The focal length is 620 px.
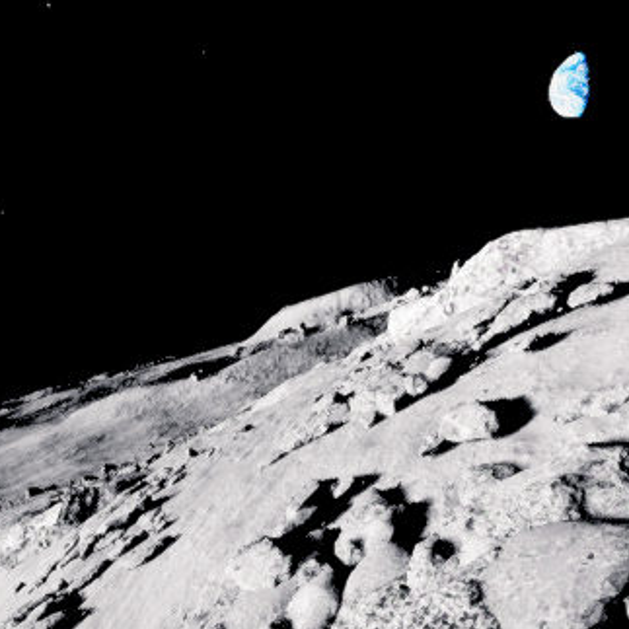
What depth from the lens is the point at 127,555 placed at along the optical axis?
47.8 feet

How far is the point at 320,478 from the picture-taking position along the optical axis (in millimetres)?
11168

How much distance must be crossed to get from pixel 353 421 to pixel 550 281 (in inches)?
209

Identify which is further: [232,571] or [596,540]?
[232,571]

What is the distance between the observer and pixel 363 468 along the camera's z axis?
408 inches

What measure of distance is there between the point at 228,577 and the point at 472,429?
13.0ft

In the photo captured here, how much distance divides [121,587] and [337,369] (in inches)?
714

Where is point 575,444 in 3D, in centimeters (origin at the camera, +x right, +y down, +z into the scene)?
(279, 142, 646)

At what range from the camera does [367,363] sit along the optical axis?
74.9 ft

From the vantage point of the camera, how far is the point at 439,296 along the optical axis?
23.3 meters

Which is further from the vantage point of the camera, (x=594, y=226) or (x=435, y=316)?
(x=435, y=316)

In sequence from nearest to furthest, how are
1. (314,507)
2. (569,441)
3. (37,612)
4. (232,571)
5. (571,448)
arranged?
(571,448) → (569,441) → (232,571) → (314,507) → (37,612)

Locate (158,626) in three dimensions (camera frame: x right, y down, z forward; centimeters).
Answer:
(-247, 500, 955)

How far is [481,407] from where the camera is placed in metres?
8.61

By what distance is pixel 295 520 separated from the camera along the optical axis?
30.2ft

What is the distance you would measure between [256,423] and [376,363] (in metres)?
7.42

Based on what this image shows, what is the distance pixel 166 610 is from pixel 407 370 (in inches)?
249

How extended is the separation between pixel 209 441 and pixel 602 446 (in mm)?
24364

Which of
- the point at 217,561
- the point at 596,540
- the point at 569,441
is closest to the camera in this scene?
the point at 596,540

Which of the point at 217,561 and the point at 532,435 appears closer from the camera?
the point at 532,435

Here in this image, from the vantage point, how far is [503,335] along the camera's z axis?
12.9 m

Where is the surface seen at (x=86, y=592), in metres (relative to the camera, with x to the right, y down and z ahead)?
(-5.16, 6.39, 13.76)

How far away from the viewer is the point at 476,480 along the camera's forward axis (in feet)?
24.2
